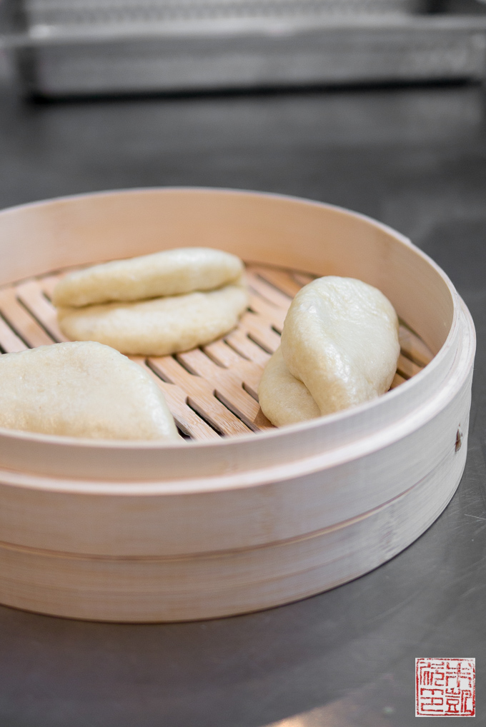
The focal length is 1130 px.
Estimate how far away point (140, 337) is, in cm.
54.0
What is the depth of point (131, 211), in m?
0.626
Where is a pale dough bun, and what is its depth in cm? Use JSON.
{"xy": [149, 276], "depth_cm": 54.8}
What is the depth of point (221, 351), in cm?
55.3
